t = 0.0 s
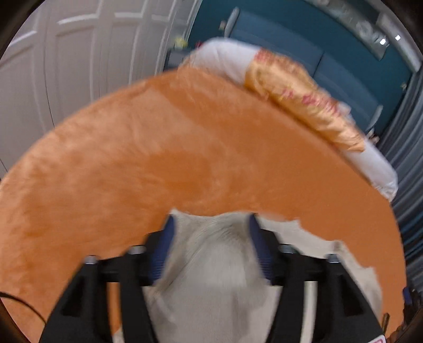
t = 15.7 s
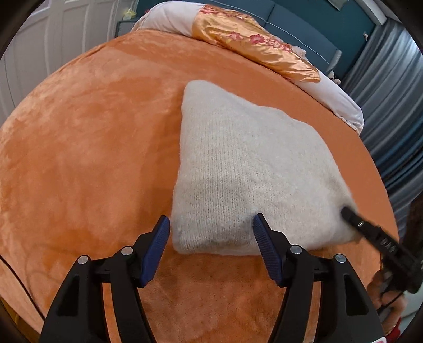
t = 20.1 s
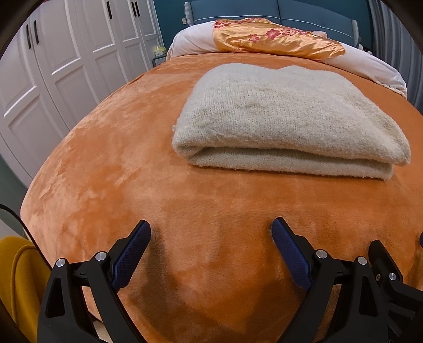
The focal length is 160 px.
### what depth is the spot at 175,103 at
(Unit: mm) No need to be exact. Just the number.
272

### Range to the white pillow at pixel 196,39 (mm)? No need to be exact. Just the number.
717

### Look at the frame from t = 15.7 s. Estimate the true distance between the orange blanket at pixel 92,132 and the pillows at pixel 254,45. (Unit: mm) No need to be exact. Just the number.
840

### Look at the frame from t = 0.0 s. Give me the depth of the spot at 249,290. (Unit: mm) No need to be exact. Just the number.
152

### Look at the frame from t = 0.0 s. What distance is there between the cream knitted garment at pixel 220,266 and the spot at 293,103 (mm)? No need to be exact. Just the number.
773

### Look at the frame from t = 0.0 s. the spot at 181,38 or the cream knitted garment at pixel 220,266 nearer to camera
cream knitted garment at pixel 220,266

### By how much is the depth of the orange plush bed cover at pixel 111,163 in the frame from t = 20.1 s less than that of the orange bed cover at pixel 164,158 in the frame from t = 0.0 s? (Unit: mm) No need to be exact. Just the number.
80

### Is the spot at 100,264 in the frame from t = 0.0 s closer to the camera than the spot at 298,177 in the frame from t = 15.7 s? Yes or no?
yes

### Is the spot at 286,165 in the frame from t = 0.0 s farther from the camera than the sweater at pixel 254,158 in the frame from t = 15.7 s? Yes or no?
yes

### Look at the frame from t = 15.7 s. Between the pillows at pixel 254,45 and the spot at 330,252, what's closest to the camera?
spot at 330,252

